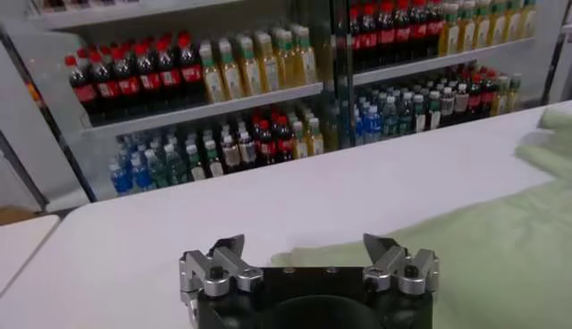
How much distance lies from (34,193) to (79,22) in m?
1.309

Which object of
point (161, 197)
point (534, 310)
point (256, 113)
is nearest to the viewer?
point (534, 310)

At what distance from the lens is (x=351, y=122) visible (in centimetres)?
116.1

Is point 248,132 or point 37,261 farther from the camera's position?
point 248,132

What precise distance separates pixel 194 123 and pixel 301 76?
0.536 meters

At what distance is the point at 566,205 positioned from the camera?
1.039 ft

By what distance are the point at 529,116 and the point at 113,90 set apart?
45.23 inches

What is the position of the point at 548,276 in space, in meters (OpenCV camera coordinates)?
(0.222, 0.091, 0.248)

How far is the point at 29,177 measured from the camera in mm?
1697

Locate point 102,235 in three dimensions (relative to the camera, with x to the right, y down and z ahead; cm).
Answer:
(-23.3, 8.4, 37.0)

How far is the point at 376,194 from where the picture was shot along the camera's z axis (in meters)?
0.373

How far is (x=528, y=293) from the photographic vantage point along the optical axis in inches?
9.34

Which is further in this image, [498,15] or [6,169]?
[6,169]

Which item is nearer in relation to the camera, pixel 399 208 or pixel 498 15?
pixel 399 208

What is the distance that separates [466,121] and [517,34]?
16.01 inches

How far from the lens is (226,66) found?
1.066 meters

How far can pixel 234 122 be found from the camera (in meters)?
1.330

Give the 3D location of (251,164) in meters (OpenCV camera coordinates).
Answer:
(-0.145, -0.022, 1.237)

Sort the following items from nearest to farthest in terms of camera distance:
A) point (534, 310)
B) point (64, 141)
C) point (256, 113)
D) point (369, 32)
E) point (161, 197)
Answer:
point (534, 310), point (161, 197), point (64, 141), point (369, 32), point (256, 113)

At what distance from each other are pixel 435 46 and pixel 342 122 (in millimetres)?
543

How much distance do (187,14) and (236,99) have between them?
448 millimetres

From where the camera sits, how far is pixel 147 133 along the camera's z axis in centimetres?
129.5

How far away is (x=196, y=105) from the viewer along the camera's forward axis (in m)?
1.095
